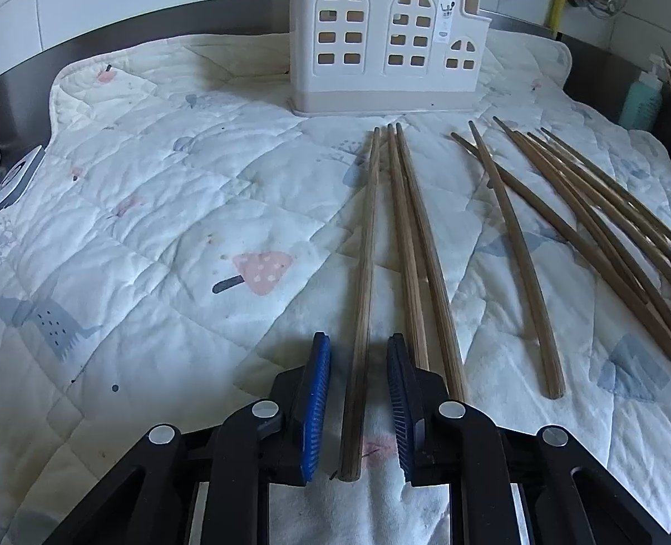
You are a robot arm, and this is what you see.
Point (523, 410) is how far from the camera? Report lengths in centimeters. 10.8cm
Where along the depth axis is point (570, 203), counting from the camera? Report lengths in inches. 7.8in
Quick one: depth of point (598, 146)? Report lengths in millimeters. 287mm
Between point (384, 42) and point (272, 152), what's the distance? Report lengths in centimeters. 13.8cm
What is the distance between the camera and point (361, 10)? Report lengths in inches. 8.5in
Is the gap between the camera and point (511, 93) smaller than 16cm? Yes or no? no
